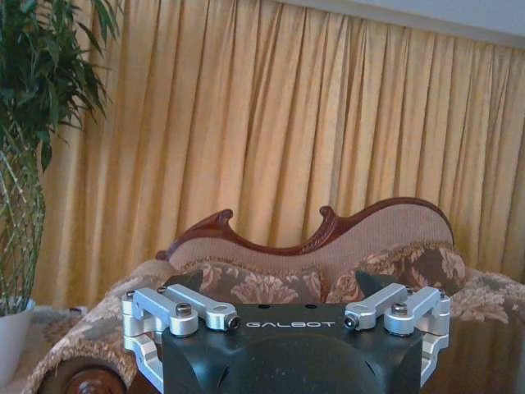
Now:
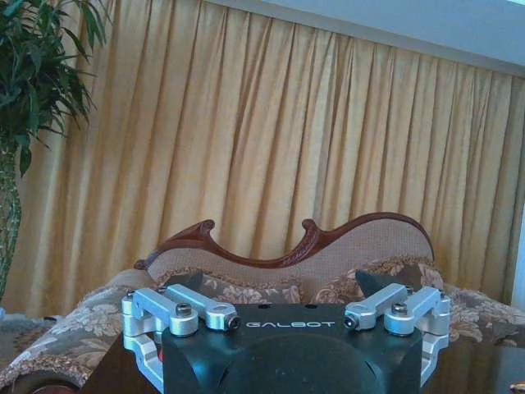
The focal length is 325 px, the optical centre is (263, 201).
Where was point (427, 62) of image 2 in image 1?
[443, 42]
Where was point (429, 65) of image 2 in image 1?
[445, 44]
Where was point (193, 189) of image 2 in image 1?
[208, 179]
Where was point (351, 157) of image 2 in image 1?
[366, 142]
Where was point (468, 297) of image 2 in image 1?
[491, 280]
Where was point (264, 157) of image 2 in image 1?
[278, 145]
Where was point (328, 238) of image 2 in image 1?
[346, 224]
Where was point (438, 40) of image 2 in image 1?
[455, 18]
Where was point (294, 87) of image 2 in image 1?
[306, 73]
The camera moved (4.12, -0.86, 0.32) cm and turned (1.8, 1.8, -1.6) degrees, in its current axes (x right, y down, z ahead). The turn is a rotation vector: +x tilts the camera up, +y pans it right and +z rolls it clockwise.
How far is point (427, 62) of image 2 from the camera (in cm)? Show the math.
Match in image 1: (443, 42)
Lens distortion: small
With the camera's turn undone = (443, 42) rotated by (-1.8, -1.8, 1.6) degrees = (432, 62)
Disparity in x = 432 - 427 = 5 px, too small to triangulate
Depth by eye ~ 253.5 cm
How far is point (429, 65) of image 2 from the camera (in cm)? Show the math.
Match in image 1: (445, 44)
Lens distortion: small
With the camera's turn undone = (445, 44) rotated by (-1.8, -1.8, 1.6) degrees = (433, 64)
Disparity in x = 433 - 429 = 4 px, too small to triangulate
Depth by eye ~ 253.7 cm
